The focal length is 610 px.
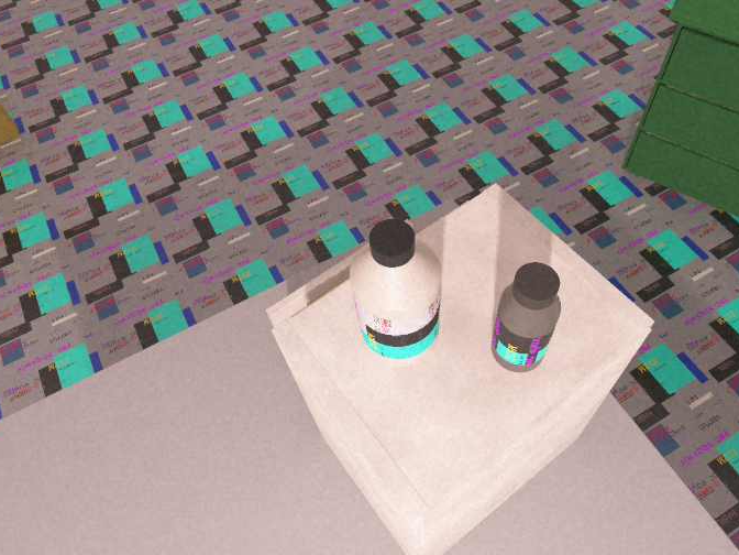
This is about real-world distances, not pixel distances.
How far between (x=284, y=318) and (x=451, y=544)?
0.32 meters

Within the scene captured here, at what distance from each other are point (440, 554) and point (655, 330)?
3.609 ft

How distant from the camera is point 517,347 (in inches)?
17.42

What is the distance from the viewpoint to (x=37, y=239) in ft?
6.10

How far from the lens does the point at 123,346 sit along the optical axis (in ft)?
5.38

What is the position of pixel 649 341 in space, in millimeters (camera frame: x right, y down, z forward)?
(712, 164, 1520)

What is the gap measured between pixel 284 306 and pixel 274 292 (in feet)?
0.59

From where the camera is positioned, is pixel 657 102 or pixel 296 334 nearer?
pixel 296 334

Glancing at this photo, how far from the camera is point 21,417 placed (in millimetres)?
814

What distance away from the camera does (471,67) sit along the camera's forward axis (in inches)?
83.27

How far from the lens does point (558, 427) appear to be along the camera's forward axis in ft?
1.80

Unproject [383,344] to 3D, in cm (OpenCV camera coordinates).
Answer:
(1.1, 5.0, 45.9)

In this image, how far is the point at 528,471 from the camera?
0.65 metres

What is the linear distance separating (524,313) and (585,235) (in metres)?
1.40

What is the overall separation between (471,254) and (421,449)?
181 mm

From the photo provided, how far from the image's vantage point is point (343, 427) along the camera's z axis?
1.531 feet

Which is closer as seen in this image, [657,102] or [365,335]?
[365,335]

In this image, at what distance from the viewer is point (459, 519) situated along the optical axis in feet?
1.82

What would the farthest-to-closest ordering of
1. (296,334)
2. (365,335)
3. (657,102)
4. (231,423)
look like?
(657,102)
(231,423)
(296,334)
(365,335)

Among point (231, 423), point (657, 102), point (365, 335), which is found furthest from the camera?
point (657, 102)

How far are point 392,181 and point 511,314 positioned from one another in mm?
1487

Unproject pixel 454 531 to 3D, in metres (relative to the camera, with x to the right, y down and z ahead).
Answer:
(0.085, 0.252, 0.601)
